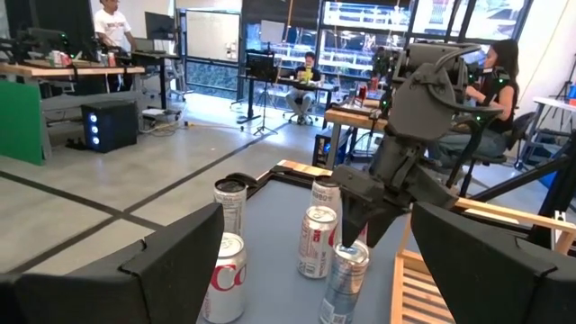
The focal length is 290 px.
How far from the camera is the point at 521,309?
0.202 ft

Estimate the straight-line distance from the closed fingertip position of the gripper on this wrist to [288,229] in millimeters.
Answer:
580

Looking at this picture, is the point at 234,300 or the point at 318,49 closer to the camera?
the point at 234,300

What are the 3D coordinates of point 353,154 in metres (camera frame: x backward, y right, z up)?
(-2.524, 0.538, 0.097)

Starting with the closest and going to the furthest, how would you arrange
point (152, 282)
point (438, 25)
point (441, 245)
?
point (152, 282)
point (441, 245)
point (438, 25)

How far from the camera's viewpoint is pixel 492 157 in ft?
6.115

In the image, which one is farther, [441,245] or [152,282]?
[441,245]

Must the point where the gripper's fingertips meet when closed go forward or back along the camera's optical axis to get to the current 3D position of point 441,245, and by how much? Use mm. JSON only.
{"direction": "back", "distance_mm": 21}

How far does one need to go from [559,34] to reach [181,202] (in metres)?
3.698

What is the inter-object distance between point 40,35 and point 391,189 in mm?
2676

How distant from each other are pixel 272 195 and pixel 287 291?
0.347 meters

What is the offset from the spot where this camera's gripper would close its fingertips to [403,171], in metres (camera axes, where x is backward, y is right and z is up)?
(-0.253, 0.130, 0.012)

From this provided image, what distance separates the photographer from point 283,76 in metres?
3.414

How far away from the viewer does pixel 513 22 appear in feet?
9.856

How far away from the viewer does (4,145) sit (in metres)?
2.477

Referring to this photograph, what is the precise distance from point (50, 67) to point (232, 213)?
7.222 ft

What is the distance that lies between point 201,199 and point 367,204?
2052mm

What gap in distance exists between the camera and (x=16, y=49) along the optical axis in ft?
6.451

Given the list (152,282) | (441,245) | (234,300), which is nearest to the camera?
(152,282)

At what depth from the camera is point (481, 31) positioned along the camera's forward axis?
3095 millimetres

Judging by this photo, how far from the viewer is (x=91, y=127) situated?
2720mm

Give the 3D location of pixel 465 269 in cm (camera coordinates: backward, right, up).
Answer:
(-7.8, 4.7, -2.8)

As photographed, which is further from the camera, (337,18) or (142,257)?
(337,18)

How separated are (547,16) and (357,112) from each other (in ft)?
8.192

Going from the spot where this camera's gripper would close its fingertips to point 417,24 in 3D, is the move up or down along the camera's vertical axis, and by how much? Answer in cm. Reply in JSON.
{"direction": "up", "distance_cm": 159.0}

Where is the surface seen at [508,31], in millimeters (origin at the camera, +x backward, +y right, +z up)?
(-3031, 2283, 1415)

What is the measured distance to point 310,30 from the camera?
11.940 feet
